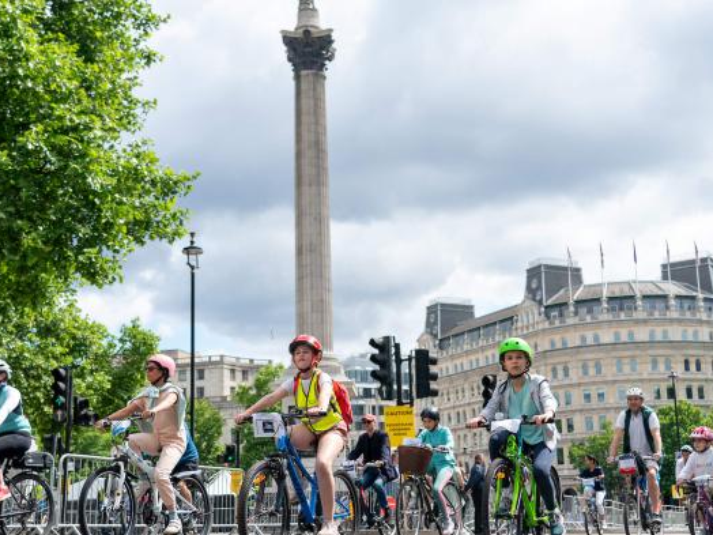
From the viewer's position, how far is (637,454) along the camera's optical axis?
1379 centimetres

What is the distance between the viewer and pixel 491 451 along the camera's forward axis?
9091mm

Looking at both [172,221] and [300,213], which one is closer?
[172,221]

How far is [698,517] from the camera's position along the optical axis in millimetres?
13225

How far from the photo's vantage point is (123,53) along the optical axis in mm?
23640

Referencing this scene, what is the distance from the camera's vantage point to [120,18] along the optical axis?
23.9m

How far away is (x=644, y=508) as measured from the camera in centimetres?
1398

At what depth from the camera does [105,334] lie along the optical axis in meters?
56.3

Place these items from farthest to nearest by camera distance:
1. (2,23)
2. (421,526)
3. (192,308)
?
(192,308), (2,23), (421,526)

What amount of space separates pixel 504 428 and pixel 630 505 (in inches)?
245

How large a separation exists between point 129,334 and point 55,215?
185 ft

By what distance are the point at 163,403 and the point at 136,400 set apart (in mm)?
828

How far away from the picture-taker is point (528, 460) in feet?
29.7

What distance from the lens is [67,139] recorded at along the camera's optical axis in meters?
18.4

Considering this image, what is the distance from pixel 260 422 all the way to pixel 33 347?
35048 millimetres

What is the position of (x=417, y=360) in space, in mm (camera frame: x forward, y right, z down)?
(22466, 1281, 1957)

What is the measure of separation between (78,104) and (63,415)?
7.38m

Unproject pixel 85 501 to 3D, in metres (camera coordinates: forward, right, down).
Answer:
(10.00, -2.54, 2.19)

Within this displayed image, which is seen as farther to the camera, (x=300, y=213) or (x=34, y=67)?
(x=300, y=213)

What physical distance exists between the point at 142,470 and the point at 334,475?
2159 millimetres

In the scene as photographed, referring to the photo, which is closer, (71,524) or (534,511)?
(534,511)

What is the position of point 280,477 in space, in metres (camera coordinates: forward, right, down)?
(9.22, -0.65, 1.81)

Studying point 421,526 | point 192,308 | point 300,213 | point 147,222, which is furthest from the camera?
point 300,213
